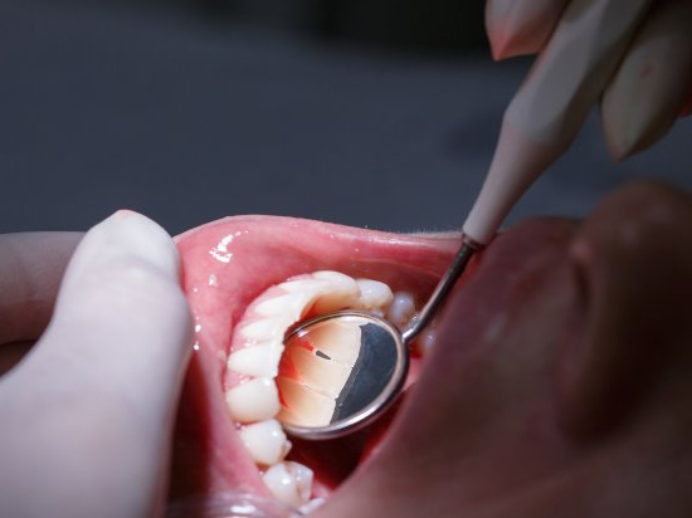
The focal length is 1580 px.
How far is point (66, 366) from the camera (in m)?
0.233
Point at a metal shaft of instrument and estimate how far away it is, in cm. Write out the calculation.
Pixel: (442, 289)
Edges: (405, 343), (473, 240)
Apparent span = √((473 − 405)² + (343 − 240)²) = 123 px
True span ≈ 2.2 cm
Depth = focal length × true span ÷ apparent span = 1580 × 2.2 ÷ 123 = 28.3 cm
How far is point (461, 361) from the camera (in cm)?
23.9
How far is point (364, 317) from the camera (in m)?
0.291
